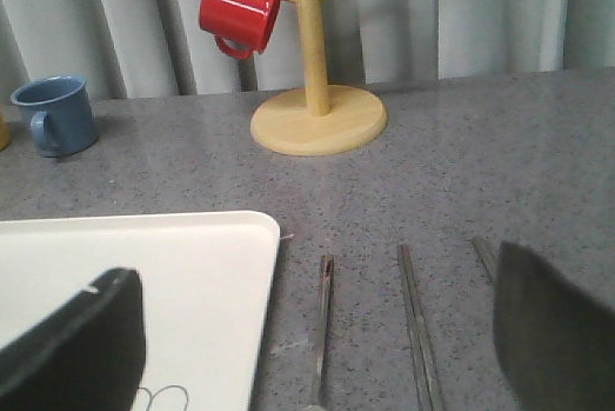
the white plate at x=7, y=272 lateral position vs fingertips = Left 24.1 cm.
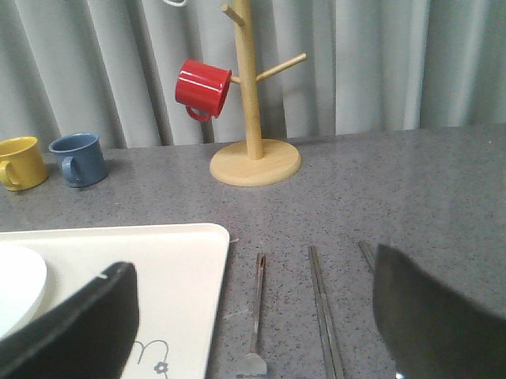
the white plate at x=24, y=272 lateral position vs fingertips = Left 25.6 cm.
